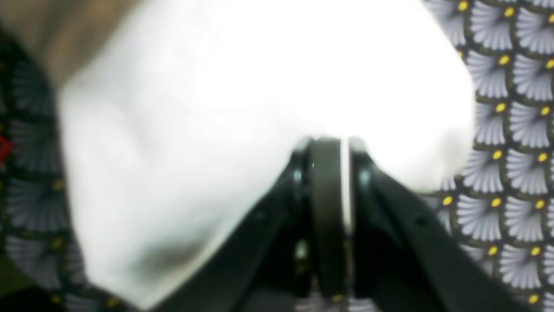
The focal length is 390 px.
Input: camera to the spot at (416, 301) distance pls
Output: 6.8 cm
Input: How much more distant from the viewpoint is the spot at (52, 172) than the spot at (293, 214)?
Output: 10.9 cm
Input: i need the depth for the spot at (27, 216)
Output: 20.0 cm
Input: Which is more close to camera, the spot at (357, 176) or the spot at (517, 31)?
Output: the spot at (357, 176)
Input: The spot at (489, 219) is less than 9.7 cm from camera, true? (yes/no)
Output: no
